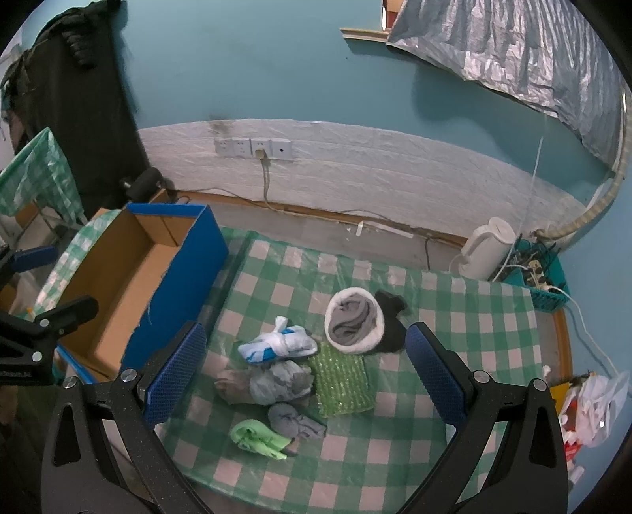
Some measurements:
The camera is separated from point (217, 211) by 1.079 m.
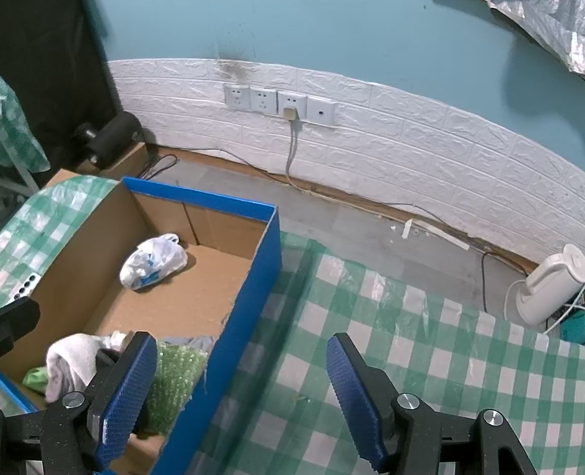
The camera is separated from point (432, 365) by 0.343 m.
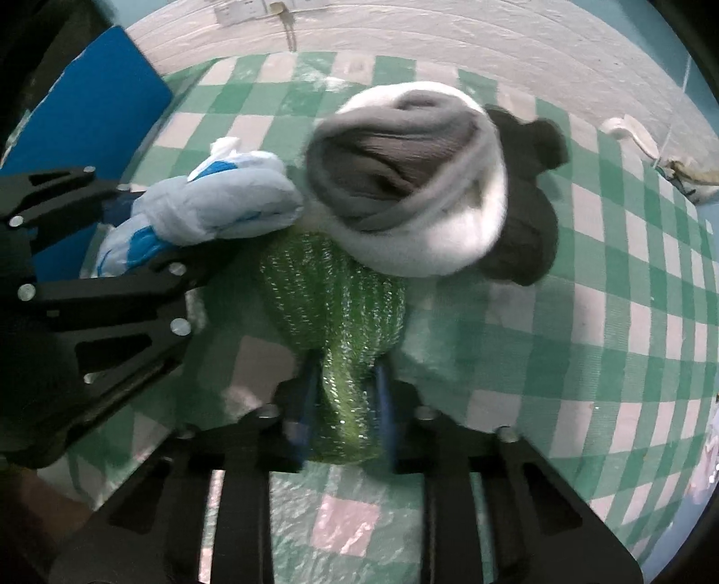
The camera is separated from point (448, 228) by 0.088 m.
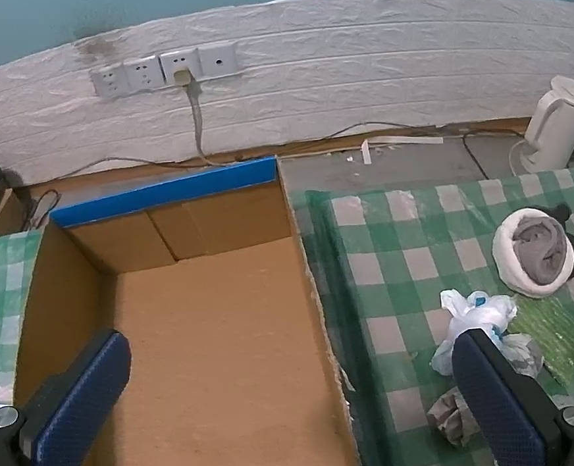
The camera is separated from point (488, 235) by 0.405 m.
